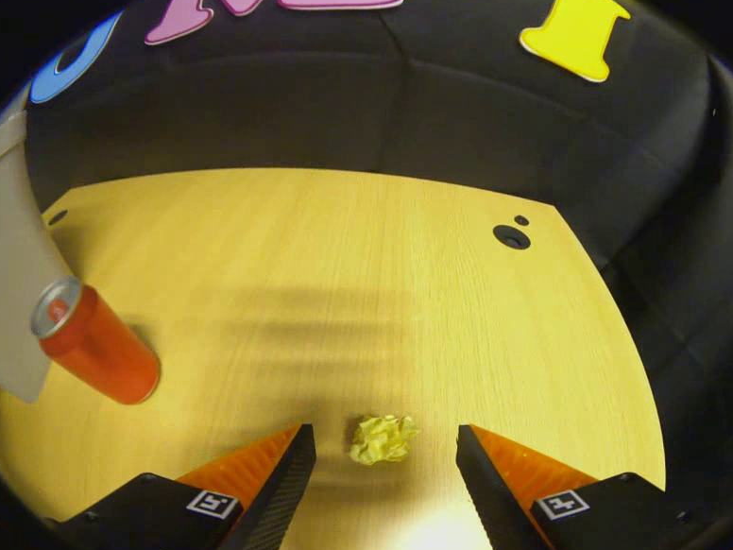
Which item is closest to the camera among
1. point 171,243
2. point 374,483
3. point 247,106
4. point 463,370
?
point 374,483

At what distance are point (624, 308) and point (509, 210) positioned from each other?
0.412 meters

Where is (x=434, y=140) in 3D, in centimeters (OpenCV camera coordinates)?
(10.3, -24.5, 42.6)

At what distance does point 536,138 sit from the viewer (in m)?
0.386

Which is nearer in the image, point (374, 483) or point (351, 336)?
point (374, 483)

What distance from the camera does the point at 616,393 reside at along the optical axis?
0.723ft

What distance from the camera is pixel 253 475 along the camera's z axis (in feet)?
0.276

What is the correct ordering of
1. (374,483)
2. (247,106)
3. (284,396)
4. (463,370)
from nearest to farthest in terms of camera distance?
(374,483) < (284,396) < (463,370) < (247,106)

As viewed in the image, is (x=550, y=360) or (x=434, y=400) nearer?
(x=434, y=400)

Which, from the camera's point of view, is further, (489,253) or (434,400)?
(489,253)

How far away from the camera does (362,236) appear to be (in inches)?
14.16

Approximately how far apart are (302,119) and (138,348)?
408mm

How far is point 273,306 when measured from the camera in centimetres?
27.1

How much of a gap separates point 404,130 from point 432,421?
43.8cm

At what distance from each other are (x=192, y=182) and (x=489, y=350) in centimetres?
53.5

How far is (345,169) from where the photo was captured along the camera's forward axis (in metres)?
0.491

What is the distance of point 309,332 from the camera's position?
25.4 cm

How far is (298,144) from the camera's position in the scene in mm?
442

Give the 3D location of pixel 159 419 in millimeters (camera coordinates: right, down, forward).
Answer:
(-171, 125, 173)

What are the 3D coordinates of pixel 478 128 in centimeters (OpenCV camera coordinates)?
(16.9, -26.5, 39.4)

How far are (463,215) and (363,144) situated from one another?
204mm

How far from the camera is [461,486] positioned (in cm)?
16.1

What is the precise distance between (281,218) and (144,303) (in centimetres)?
20.7
